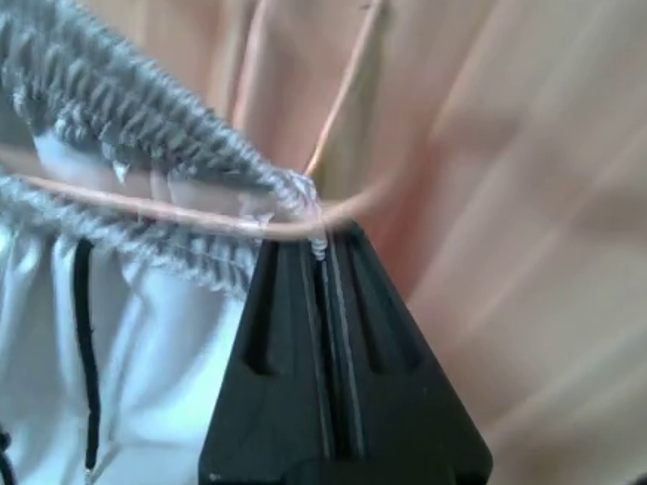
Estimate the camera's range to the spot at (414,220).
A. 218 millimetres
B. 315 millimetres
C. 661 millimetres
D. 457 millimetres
C
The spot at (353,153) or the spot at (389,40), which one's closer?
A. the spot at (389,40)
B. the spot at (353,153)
A
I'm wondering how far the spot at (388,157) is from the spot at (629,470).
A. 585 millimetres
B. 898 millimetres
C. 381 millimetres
A
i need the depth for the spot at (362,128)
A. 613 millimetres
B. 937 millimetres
A
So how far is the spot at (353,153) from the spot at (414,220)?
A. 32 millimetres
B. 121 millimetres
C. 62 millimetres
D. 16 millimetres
B
